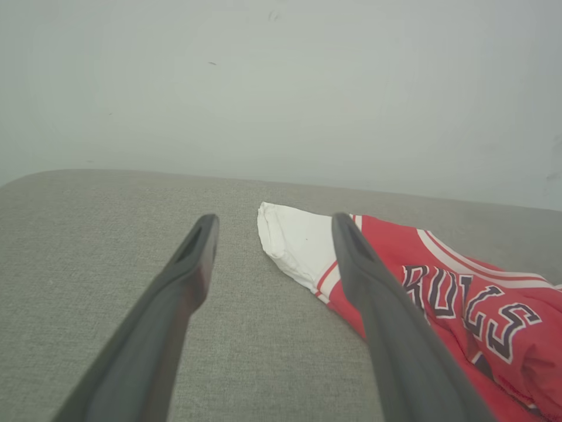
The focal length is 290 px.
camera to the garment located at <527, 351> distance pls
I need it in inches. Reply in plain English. Looks like 7.1 in.
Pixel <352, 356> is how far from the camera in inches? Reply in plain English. About 8.9 in from the camera.
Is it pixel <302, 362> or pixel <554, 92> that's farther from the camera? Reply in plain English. Looks like pixel <554, 92>.
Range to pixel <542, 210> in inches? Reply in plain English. About 21.3 in from the camera.
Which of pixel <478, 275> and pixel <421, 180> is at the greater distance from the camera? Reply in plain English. I'd go with pixel <421, 180>.
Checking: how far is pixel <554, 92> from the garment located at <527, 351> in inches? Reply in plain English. I get 27.2 in.
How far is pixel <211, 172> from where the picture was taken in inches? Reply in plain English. 25.4 in.
